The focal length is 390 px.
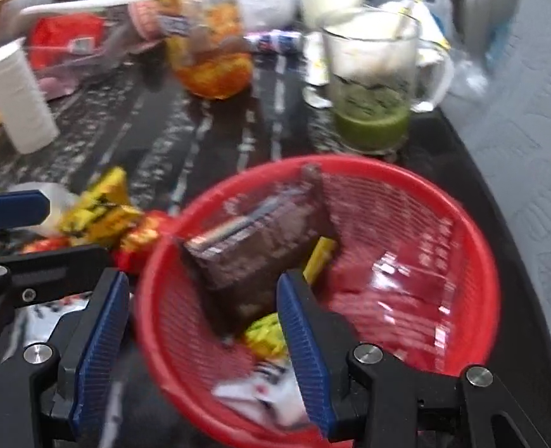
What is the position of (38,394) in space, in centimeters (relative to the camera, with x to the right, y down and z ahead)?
(-4.6, 3.7, 6.4)

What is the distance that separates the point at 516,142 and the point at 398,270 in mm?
431

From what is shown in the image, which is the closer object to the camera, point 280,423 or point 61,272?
point 61,272

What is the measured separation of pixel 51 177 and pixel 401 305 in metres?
0.365

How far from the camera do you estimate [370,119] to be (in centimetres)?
30.1

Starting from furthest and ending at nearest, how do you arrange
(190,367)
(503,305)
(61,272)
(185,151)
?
1. (185,151)
2. (503,305)
3. (190,367)
4. (61,272)

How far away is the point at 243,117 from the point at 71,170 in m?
0.194

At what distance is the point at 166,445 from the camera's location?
0.183 meters

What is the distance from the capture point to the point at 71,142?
0.411 meters

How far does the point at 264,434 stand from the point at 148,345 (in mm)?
66

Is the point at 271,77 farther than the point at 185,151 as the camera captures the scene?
Yes

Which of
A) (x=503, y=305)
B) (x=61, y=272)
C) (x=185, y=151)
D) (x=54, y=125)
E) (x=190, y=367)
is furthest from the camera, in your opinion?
(x=54, y=125)

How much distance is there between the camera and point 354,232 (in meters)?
0.257

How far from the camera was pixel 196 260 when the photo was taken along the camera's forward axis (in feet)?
0.673

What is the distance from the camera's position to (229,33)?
0.380 metres

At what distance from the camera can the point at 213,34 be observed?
371 mm

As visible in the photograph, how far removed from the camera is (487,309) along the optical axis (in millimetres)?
158

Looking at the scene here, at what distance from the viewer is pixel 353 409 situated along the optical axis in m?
0.074

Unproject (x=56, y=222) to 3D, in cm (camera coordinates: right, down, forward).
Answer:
(-17.7, 0.2, 28.3)

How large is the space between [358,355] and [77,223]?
0.777 feet

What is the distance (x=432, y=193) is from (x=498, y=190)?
0.372 metres

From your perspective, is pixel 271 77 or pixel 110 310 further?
pixel 271 77

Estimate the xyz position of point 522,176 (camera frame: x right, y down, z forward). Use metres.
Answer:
(0.344, -0.052, 0.457)
